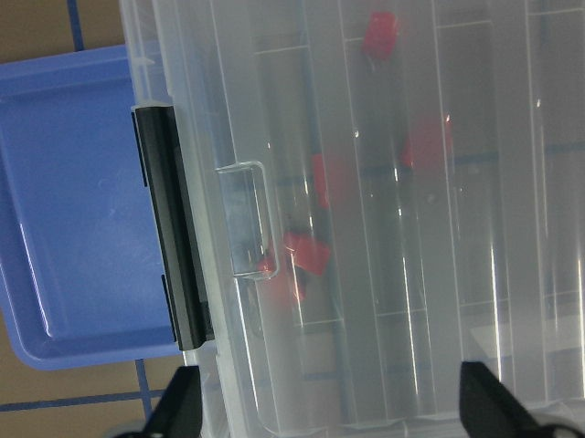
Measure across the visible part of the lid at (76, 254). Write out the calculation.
Actual span ≈ 32.6 cm
Endpoints: (42, 58), (95, 363)
Span in the image = sqrt((95 - 42)^2 + (363 - 58)^2) = 310 px
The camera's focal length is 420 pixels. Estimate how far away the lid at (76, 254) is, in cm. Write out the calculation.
Depth = focal length * actual span / span in the image = 420 * 32.6 / 310 = 44.2 cm
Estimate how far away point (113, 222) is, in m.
0.464
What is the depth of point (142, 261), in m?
0.471
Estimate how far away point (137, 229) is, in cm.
46.5
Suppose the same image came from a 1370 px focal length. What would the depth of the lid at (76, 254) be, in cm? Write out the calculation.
Depth = focal length * actual span / span in the image = 1370 * 32.6 / 310 = 144.1 cm
